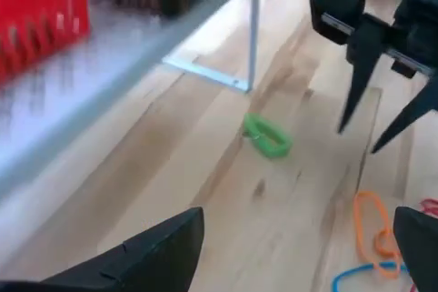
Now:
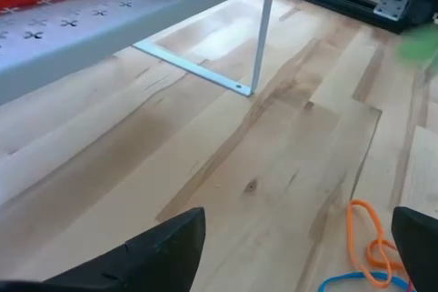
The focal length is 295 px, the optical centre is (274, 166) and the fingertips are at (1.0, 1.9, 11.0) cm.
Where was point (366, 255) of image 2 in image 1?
[375, 247]
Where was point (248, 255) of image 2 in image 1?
[264, 258]
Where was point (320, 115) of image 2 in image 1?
[320, 103]
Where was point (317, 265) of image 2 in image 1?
[329, 260]
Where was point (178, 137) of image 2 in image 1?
[185, 144]
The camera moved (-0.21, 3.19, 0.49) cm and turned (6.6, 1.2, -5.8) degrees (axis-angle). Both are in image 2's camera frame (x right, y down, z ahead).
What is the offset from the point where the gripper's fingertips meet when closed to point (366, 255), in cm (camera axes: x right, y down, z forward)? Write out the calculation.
In image 1: (375, 247)
Lens distortion: small
Without the rotation = (375, 247) rotated by (-6.6, -1.2, 5.8) degrees = (361, 294)
Parallax in y = 294 − 255 = 39 px
Pixels from centre = 294 − 166 = 128 px
Depth = (focal length × move down − pixels from centre × move ahead) / parallax = (295 × 3.19 − 128 × 0.49) / 39 = (941.05 − 62.72) / 39 = 878.33 / 39 = 22.5 cm
Right of the camera = (x − centre x) × depth / focal length = (366 − 274) × 22.5 / 295 = 7.0 cm
Down from the camera = (y − centre y) × depth / focal length = (255 − 166) × 22.5 / 295 = 6.8 cm
Offset = (right, down, depth) − fingertips = (7.0, 6.8, 22.5) − (1.0, 1.9, 11.0) = (6.0, 4.9, 11.5) cm
Between the fingers? no
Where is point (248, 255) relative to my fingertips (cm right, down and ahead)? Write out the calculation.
In image 1: (264, 258)
Lens distortion: small
Without the rotation = (264, 258) rotated by (-6.6, -1.2, 5.8) degrees = (246, 295)
Parallax in y = 295 − 255 = 40 px
Pixels from centre = 295 − 166 = 129 px
Depth = (focal length × move down − pixels from centre × move ahead) / parallax = (295 × 3.19 − 129 × 0.49) / 40 = (941.05 − 63.21) / 40 = 877.84 / 40 = 21.9 cm
Right of the camera = (x − centre x) × depth / focal length = (248 − 274) × 21.9 / 295 = -1.9 cm
Down from the camera = (y − centre y) × depth / focal length = (255 − 166) × 21.9 / 295 = 6.6 cm
Offset = (right, down, depth) − fingertips = (-1.9, 6.6, 21.9) − (1.0, 1.9, 11.0) = (-2.9, 4.7, 10.9) cm
Between the fingers? no
